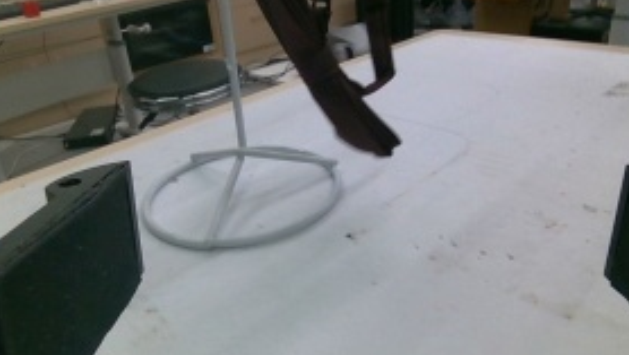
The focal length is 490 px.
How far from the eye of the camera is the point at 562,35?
2.01 metres

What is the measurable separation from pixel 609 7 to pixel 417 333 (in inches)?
155.45

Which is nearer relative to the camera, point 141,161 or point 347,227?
point 347,227

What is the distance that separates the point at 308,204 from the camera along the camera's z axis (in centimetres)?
32.7

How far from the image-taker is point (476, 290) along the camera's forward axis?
0.24m

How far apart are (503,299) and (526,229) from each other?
6.4 cm

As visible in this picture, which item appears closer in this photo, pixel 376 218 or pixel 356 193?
pixel 376 218

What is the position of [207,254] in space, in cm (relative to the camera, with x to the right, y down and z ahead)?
(-6.2, 4.4, 28.8)

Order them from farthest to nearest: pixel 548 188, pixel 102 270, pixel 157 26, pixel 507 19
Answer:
pixel 157 26 → pixel 507 19 → pixel 548 188 → pixel 102 270

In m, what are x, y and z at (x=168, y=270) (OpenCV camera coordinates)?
(-0.081, 0.052, 0.278)

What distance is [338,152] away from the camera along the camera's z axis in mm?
393

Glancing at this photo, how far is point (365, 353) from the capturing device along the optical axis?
0.703ft

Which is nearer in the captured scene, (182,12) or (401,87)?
(401,87)

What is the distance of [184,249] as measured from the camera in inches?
11.59

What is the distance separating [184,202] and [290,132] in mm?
130

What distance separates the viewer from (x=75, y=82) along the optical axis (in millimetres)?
1839

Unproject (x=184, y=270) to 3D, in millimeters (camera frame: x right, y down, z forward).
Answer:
(-72, 51, 277)

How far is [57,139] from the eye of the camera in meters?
2.26

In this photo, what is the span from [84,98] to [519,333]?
8.349ft

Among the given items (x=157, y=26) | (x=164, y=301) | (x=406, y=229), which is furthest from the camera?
(x=157, y=26)

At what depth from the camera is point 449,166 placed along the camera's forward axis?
14.14 inches

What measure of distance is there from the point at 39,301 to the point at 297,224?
0.24 m

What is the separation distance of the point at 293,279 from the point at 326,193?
0.296ft
